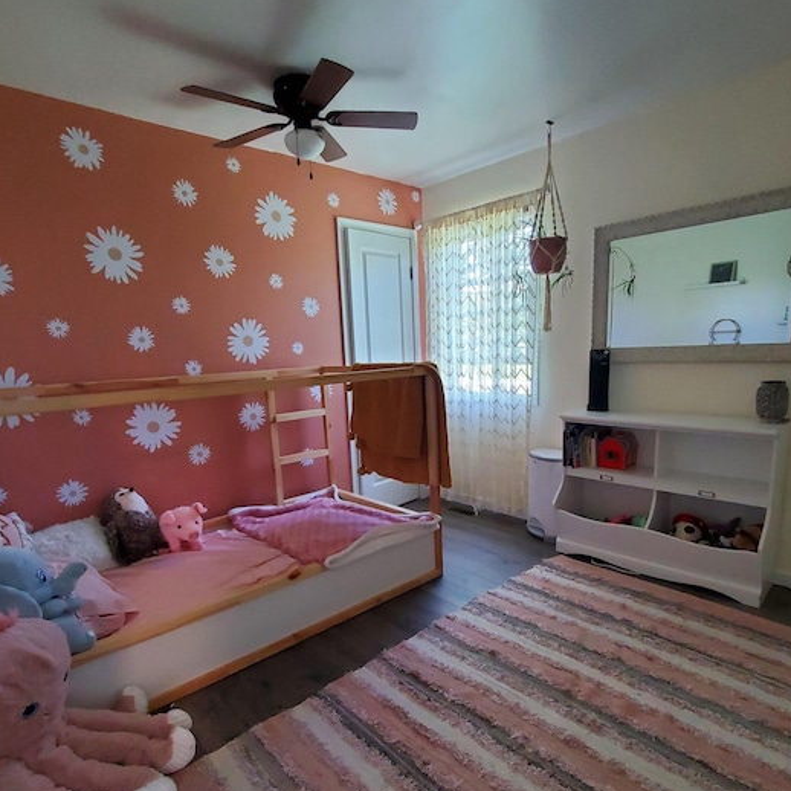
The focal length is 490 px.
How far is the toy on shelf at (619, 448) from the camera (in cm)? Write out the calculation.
Opposite edges: (595, 451), (637, 451)
Actual size ≈ 24.4 cm
Apparent size = 637 − 595 = 42 px
Distance from the camera = focal length × actual size ÷ apparent size = 490 × 24.4 ÷ 42 = 284.7 cm
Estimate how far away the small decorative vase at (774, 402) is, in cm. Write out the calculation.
Opposite edges: (772, 379), (772, 424)
Actual size ≈ 21.3 cm
Apparent size = 424 − 379 = 45 px
Distance from the camera = focal length × actual size ÷ apparent size = 490 × 21.3 ÷ 45 = 231.9 cm
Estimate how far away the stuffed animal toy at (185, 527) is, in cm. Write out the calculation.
Opposite edges: (181, 506), (181, 552)
Actual size ≈ 24.5 cm
Apparent size = 552 − 506 = 46 px
Distance from the camera = focal length × actual size ÷ apparent size = 490 × 24.5 ÷ 46 = 261.0 cm
